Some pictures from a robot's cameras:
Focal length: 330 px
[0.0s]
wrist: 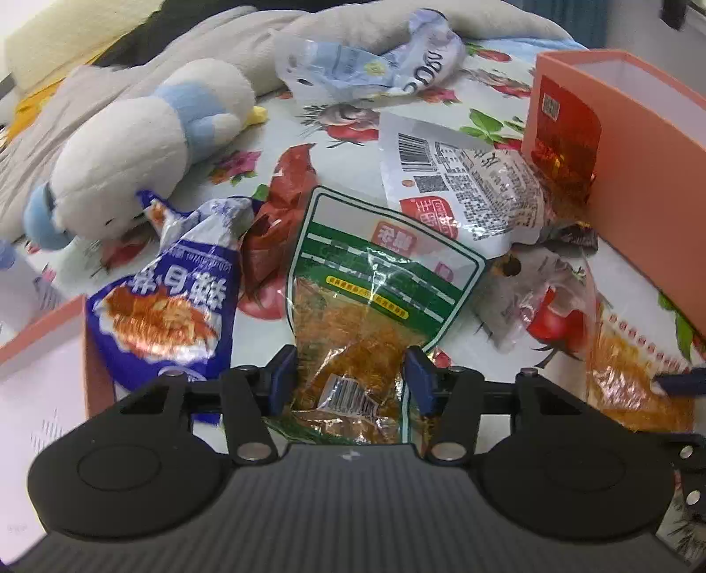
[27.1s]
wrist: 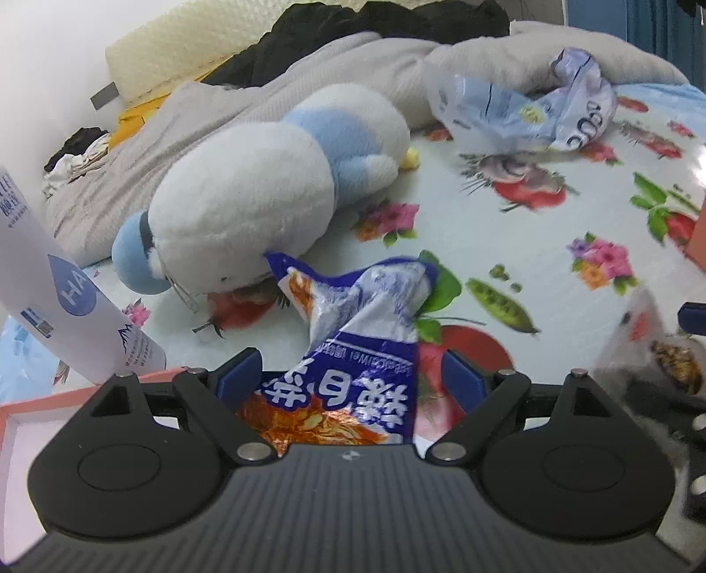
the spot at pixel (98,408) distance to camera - 6.6 cm.
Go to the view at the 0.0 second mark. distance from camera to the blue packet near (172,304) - 17.3 cm.
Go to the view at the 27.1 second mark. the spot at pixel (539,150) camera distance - 26.9 cm.
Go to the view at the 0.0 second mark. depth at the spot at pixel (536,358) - 16.4 cm.
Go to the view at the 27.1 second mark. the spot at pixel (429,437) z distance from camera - 14.2 cm.
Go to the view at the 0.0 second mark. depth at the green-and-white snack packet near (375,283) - 16.7 cm.
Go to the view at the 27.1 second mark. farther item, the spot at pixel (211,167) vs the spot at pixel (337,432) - The spot at pixel (211,167).
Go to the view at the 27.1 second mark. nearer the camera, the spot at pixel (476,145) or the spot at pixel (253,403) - The spot at pixel (253,403).
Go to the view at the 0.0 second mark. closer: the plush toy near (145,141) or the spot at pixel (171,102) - The plush toy near (145,141).
